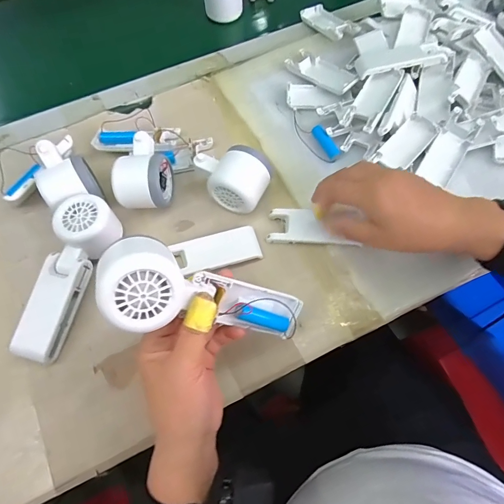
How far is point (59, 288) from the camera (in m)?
0.350
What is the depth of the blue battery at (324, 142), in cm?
45.3
